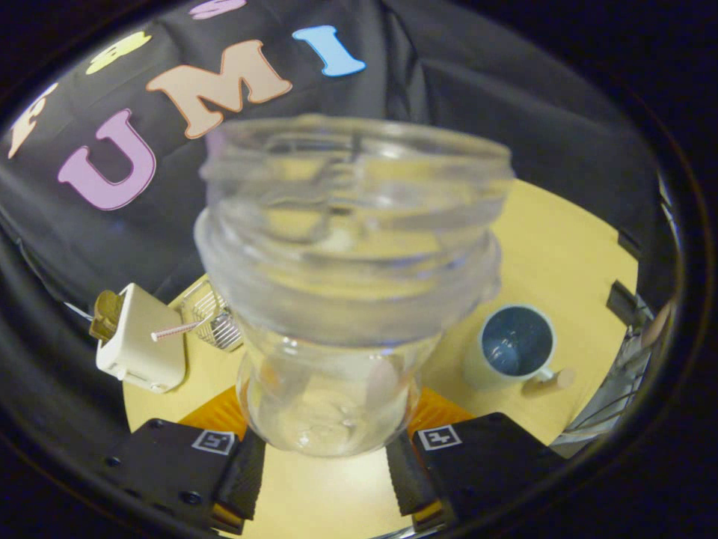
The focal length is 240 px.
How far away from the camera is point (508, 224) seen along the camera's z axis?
0.399 meters

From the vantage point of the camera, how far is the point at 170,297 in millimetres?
625

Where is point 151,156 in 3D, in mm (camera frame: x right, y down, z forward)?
(-521, -353, 396)

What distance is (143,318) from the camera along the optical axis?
0.295 meters

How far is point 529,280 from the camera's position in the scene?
1.028 ft

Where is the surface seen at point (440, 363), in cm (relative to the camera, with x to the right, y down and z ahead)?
(10.8, 13.4, 28.0)

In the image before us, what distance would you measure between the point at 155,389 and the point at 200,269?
0.481 meters

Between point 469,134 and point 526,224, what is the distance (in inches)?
27.65

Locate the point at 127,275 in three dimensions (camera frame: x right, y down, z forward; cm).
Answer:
(-69.8, 1.3, 49.8)

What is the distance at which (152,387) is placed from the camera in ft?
0.865

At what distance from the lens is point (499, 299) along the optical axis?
312 mm

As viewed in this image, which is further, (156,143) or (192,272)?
(192,272)

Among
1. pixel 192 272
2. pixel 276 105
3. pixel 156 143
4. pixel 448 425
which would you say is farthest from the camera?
pixel 192 272

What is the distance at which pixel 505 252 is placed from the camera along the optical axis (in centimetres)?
36.2

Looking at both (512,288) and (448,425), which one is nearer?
(448,425)

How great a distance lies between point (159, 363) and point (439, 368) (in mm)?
425

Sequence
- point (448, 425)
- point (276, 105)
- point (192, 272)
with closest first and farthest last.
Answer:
point (448, 425) < point (276, 105) < point (192, 272)

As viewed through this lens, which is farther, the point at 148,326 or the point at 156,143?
the point at 156,143

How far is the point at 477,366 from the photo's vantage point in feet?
0.672

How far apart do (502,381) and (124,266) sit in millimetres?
894

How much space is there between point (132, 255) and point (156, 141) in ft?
1.282

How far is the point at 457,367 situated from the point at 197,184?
0.739 meters

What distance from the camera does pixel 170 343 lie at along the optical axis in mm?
327
